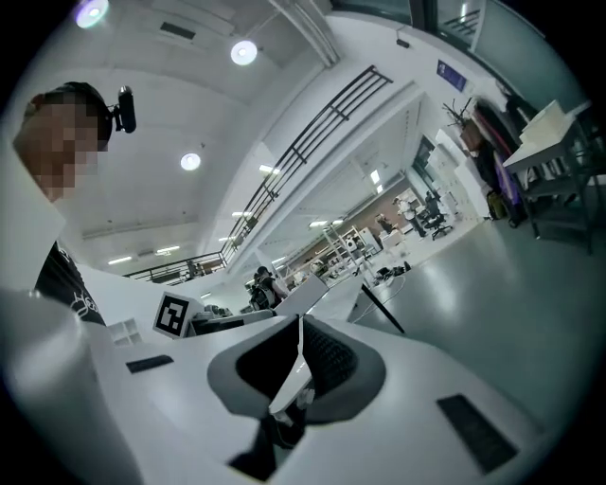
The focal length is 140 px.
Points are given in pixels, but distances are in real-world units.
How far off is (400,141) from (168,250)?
10.73 metres

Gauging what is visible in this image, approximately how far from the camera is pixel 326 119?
2418 millimetres

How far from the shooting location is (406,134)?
283.7 cm

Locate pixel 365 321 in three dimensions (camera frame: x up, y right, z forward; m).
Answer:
(-0.982, 0.841, 1.667)

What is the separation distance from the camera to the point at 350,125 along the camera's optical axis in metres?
2.03

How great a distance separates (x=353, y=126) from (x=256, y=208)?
11.709ft

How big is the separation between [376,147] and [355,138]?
1373mm

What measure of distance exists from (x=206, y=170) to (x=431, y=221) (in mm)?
7009

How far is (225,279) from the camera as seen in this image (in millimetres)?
5273

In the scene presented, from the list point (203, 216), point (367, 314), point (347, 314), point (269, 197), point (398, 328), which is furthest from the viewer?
point (203, 216)

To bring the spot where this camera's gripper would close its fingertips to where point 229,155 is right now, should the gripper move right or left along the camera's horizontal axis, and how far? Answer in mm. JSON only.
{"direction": "left", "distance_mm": 2290}

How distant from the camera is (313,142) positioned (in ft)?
8.93

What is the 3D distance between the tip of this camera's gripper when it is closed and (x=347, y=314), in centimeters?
62.1

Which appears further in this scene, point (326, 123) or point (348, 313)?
point (326, 123)

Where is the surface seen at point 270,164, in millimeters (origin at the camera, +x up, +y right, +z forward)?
(3392, -1294, 5356)

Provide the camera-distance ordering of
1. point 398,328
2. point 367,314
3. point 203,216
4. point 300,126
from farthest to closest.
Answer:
point 203,216
point 300,126
point 367,314
point 398,328

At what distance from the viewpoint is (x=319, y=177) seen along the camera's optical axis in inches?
104.43

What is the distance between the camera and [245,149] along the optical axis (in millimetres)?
3849

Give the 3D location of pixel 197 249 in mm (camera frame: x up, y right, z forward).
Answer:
(-166, -6146, 7370)

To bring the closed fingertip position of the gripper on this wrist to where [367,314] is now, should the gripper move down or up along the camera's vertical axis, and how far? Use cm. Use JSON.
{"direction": "down", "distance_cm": 89.8}

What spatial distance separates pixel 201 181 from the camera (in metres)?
4.14

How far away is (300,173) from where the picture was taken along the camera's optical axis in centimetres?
278.9

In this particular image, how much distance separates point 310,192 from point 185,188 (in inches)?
177.93

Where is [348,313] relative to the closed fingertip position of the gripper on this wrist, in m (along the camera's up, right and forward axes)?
(-0.264, 0.232, 0.525)

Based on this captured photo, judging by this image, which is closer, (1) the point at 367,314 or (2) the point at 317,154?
(1) the point at 367,314

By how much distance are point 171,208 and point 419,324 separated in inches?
291.61

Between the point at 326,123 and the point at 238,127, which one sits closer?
the point at 326,123
